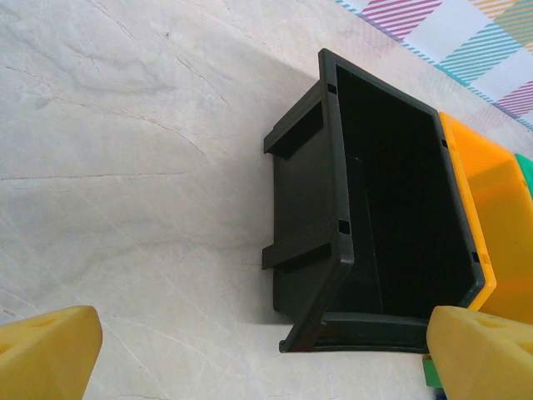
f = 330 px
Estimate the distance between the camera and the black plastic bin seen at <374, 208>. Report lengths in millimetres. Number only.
280
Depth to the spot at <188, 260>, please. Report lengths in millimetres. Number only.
196
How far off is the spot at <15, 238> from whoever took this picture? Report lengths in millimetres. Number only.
157
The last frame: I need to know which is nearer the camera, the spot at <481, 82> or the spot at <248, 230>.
spot at <248, 230>
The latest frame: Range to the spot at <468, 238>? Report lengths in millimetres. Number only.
208
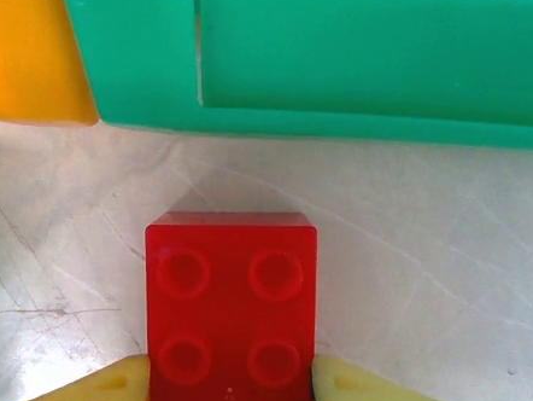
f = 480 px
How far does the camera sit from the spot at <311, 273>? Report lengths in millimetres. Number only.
85
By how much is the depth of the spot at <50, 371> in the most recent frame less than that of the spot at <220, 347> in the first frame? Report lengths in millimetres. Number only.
79
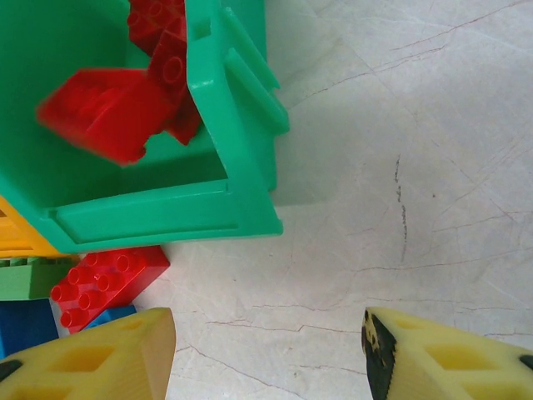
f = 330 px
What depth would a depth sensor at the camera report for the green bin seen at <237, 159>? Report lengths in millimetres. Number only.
107
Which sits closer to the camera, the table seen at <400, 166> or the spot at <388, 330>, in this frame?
spot at <388, 330>
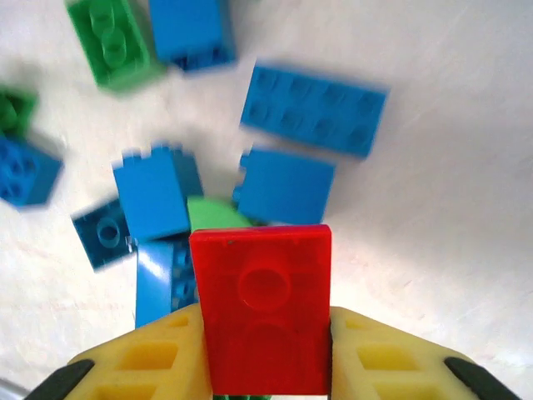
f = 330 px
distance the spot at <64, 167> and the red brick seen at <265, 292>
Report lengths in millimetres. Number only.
179
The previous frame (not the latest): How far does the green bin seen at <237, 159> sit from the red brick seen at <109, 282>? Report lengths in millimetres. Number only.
107
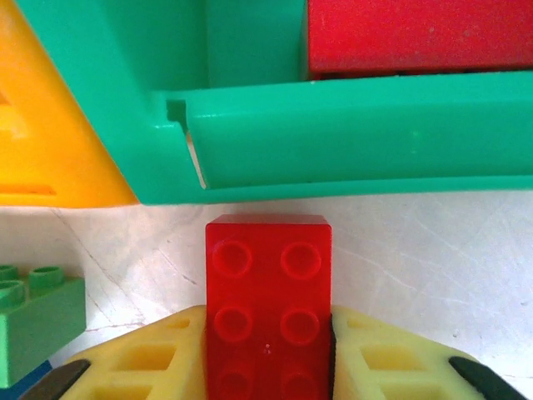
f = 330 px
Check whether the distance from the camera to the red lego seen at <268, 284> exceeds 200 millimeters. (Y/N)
N
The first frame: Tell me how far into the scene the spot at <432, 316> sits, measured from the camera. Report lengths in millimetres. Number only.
91
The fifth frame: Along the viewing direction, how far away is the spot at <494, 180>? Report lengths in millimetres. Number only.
67
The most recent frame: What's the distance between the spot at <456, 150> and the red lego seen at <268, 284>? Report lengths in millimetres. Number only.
50
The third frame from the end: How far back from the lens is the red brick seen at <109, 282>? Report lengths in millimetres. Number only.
167
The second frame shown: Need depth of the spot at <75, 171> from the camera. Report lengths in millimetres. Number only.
103
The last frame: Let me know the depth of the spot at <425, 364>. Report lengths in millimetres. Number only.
64
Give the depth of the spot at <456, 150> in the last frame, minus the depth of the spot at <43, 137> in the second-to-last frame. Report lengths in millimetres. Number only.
-138
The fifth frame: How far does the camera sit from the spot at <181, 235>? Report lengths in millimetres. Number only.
108
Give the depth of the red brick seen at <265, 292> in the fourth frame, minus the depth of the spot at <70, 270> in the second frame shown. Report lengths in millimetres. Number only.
-31
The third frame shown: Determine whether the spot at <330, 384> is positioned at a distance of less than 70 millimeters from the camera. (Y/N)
N
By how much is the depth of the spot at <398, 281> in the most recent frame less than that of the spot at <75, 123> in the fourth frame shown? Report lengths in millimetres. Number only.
92
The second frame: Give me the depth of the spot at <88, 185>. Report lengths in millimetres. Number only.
103
